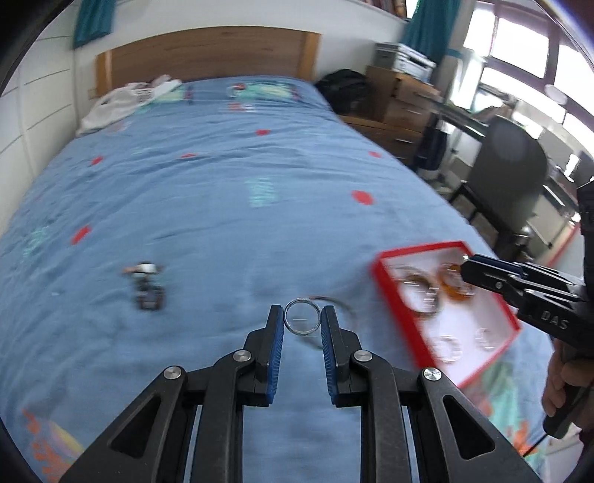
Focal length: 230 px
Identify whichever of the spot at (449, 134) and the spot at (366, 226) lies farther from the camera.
The spot at (449, 134)

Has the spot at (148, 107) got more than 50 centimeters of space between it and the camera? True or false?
True

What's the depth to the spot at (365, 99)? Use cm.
Around 146.0 centimeters

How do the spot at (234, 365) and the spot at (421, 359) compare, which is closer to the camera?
The spot at (234, 365)

